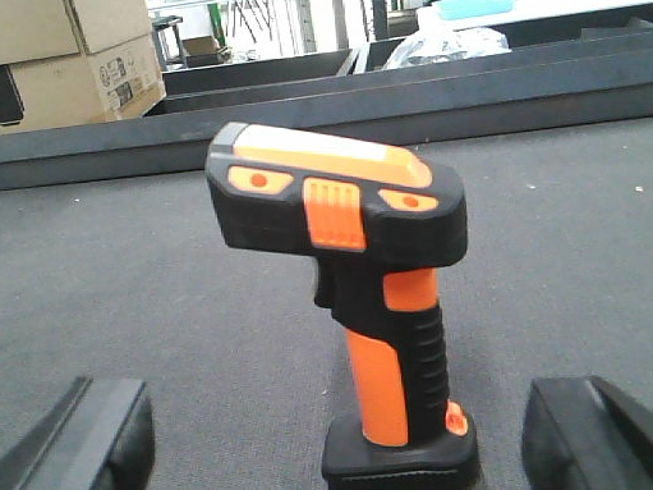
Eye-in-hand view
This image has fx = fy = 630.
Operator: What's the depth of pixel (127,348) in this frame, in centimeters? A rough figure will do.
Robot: 49
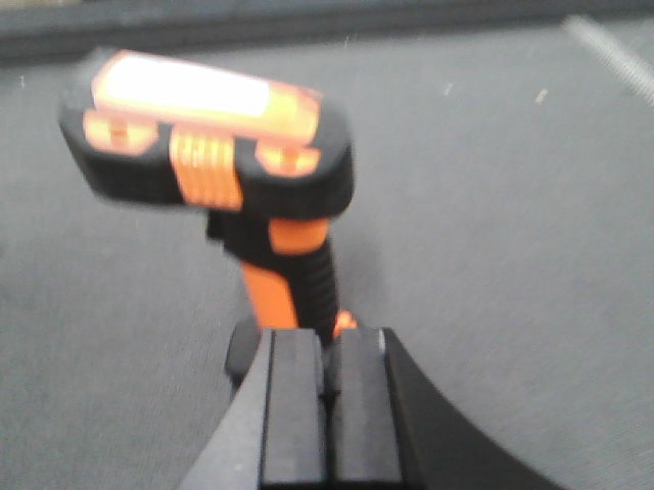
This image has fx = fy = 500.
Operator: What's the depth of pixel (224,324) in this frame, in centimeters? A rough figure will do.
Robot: 34
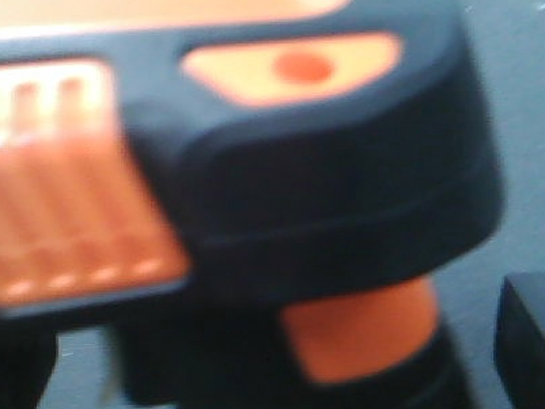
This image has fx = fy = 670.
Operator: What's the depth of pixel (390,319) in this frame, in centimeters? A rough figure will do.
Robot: 8
